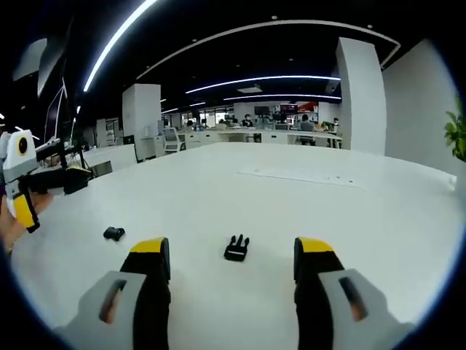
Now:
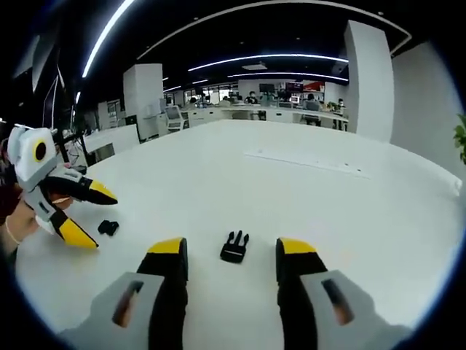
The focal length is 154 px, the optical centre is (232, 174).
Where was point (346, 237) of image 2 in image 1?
[341, 236]
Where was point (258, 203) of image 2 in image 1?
[256, 212]
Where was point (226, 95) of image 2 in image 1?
[222, 118]
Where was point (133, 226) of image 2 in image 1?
[137, 232]
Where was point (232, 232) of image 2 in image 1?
[234, 236]
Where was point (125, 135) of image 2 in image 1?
[123, 155]
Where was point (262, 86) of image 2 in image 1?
[257, 109]
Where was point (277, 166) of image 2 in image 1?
[273, 181]
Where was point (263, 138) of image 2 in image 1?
[259, 158]
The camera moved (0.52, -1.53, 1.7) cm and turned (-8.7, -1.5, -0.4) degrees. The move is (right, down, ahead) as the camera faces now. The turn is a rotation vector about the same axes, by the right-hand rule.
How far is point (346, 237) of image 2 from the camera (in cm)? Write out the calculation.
Same point in image 1: (341, 236)
Lens distortion: too large to triangulate
Estimated depth ~ 11.5 cm
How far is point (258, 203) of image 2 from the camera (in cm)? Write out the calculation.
Same point in image 1: (256, 212)
Lens distortion: small
Corrected for the turn = (256, 212) rotated by (8.7, 1.5, 0.4) degrees = (259, 188)
Disparity in y = 188 - 203 = -15 px
Pixels from centre = 188 - 174 = 14 px
Depth = (focal length * move down - pixels from centre * move ahead) / disparity = (154 * (-1.53) - 14 * 1.7) / (-15) = (-235.62 - 23.8) / (-15) = -259.42 / (-15) = 17.3 cm
